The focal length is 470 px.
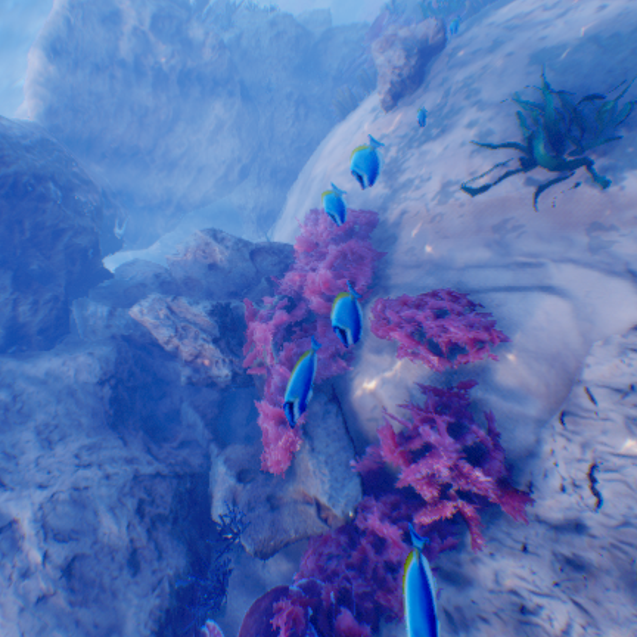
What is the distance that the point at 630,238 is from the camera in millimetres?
5487

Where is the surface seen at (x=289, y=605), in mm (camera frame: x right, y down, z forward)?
(-309, 2752, 4719)

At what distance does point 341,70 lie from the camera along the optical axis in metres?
15.3

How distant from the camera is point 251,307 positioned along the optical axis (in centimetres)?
783

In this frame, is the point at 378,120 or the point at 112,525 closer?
the point at 112,525

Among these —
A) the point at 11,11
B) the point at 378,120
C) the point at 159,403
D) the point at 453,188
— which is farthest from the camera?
the point at 11,11

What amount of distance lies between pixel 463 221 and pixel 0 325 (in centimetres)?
838

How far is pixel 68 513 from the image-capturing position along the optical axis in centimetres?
612

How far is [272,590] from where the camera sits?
16.8 feet

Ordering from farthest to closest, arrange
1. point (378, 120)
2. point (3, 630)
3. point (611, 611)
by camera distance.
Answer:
1. point (378, 120)
2. point (3, 630)
3. point (611, 611)

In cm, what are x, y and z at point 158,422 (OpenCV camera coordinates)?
(-297, 190, 848)

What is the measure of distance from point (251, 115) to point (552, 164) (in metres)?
11.2

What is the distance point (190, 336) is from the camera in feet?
25.5

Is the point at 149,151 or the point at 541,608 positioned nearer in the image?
the point at 541,608

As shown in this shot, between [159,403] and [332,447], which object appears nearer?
[332,447]

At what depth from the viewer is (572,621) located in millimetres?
4267

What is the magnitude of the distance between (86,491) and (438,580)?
179 inches

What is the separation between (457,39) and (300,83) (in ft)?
24.7

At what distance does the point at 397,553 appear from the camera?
16.5ft

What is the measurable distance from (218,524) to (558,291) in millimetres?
4927

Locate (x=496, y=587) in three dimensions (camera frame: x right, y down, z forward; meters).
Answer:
(1.51, 2.34, 4.52)

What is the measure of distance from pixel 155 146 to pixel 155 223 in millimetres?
3696

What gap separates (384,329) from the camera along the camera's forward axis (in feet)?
19.3
